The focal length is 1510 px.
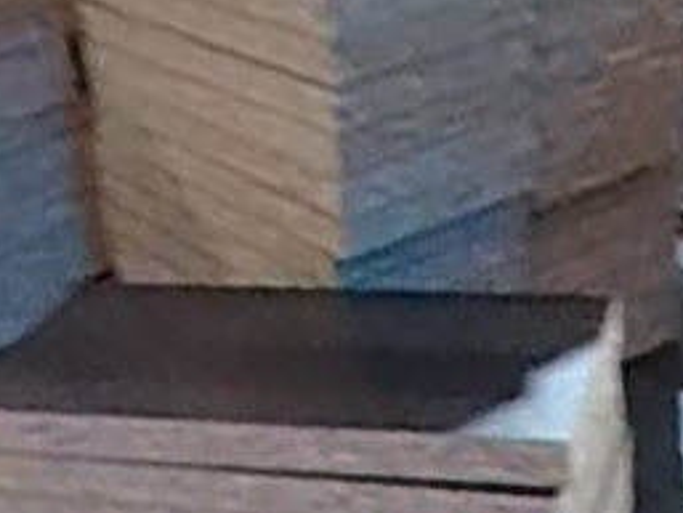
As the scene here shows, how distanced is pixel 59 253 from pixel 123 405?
320 mm

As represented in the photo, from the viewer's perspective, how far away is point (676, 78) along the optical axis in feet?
2.088

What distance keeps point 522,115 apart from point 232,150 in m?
0.110

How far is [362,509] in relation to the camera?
0.433 m

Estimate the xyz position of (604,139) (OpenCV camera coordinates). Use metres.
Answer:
(0.107, -0.047, 0.614)

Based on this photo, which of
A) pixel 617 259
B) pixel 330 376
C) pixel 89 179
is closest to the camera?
pixel 330 376

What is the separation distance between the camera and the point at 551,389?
1.422 ft

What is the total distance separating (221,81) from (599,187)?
0.173 m

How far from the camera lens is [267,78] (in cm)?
53.6

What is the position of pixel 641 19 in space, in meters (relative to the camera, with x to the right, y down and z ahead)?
(0.122, -0.096, 0.617)

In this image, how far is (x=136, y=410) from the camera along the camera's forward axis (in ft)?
1.499

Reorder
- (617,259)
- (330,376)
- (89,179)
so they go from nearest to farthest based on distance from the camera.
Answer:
1. (330,376)
2. (617,259)
3. (89,179)

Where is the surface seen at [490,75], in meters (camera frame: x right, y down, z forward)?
(0.054, -0.066, 0.556)

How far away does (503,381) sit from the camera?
0.435 meters

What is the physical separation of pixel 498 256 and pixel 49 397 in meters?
0.207

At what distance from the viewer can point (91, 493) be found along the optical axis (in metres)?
0.469

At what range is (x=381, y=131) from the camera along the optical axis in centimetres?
52.7

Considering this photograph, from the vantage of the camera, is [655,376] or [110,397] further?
[655,376]

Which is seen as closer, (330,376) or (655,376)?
(330,376)

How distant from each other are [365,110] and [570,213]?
5.20 inches

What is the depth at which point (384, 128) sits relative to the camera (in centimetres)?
52.7

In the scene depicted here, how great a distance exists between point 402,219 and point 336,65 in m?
0.064
